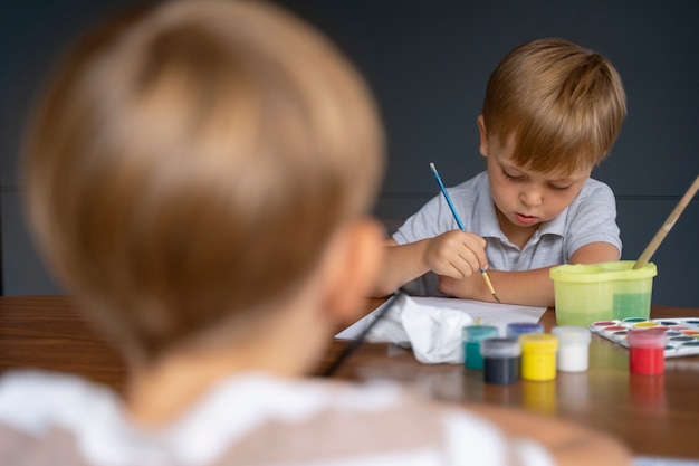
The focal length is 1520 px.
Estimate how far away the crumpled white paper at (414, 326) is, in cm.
120.8
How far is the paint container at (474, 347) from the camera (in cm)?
115.8
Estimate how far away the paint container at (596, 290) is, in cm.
130.5
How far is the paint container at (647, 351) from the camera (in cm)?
113.4
